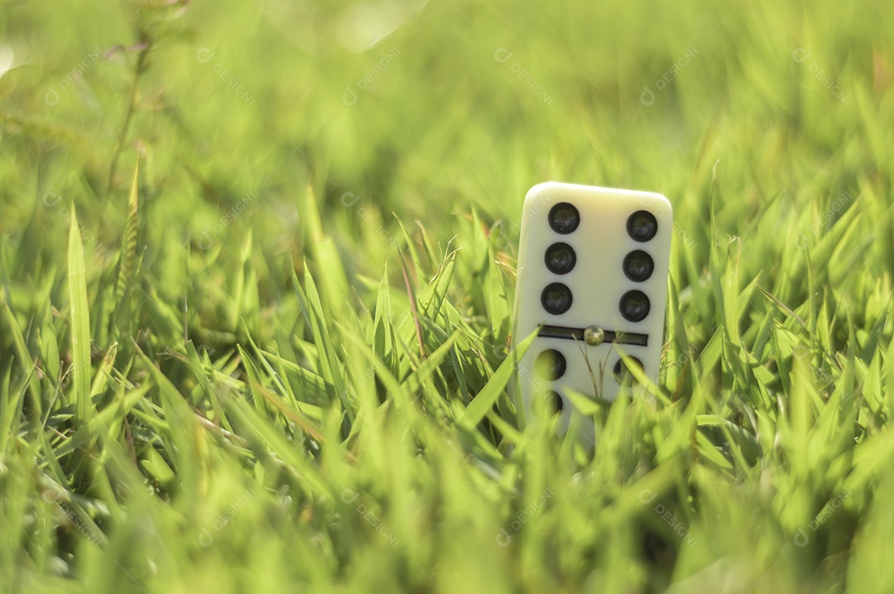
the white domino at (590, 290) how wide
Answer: 1.0 in
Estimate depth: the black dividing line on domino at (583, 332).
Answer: 8.5 in
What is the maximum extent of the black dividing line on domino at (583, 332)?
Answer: 0.7 in
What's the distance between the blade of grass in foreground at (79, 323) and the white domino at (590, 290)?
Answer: 3.5 in
